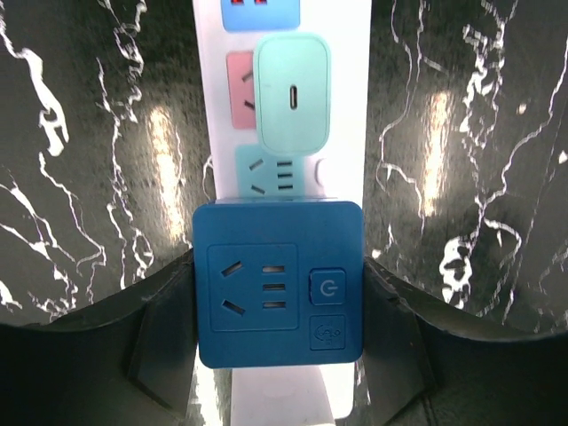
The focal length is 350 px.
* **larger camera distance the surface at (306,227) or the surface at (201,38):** the surface at (201,38)
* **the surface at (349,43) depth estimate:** 157 mm
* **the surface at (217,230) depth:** 121 mm
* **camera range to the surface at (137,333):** 76 mm
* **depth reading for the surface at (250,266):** 121 mm
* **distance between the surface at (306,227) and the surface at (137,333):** 64 mm
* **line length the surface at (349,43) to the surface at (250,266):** 111 mm
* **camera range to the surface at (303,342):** 124 mm
